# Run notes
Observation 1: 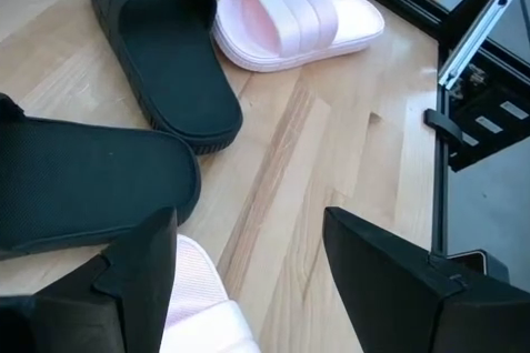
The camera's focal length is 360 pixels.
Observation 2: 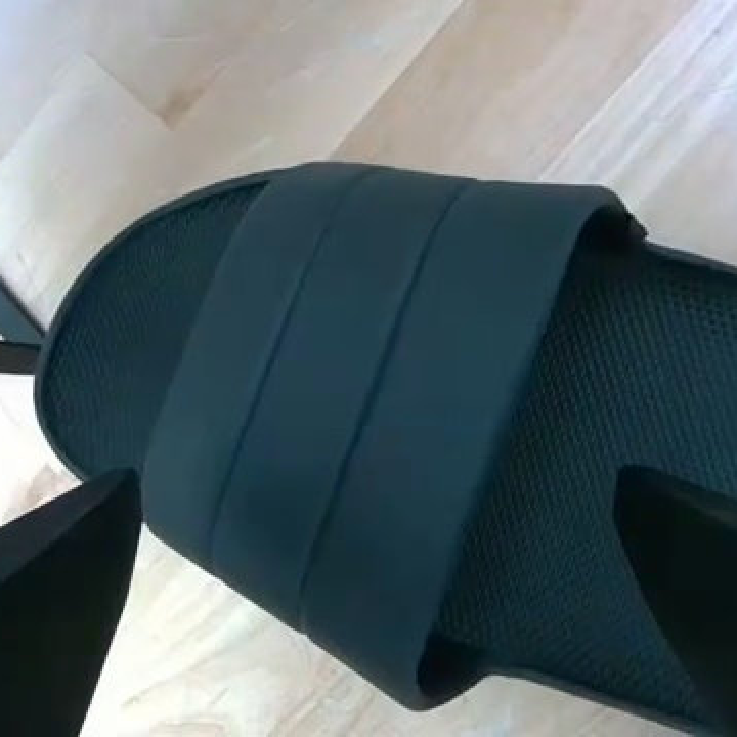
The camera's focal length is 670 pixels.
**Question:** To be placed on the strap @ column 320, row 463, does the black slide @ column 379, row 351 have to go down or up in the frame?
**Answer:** down

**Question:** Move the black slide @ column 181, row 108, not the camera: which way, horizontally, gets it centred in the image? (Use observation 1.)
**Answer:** right

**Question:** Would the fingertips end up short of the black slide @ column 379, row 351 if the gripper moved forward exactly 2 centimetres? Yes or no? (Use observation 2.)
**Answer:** No.

